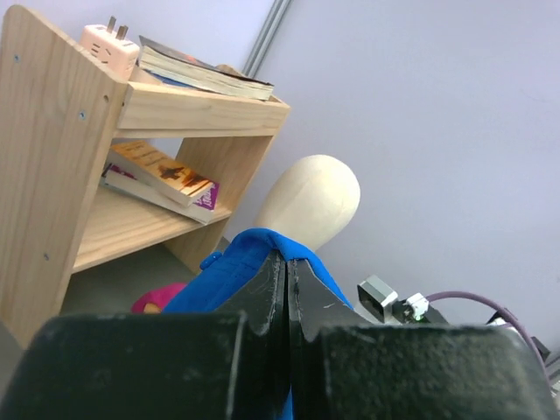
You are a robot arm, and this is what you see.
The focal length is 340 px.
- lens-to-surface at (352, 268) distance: 92 cm
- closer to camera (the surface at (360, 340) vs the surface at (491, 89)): The surface at (360, 340)
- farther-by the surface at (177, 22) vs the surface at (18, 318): 15 cm
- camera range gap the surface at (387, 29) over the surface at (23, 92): 37 cm
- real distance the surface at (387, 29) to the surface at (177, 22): 47 cm
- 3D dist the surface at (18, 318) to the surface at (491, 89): 97 cm
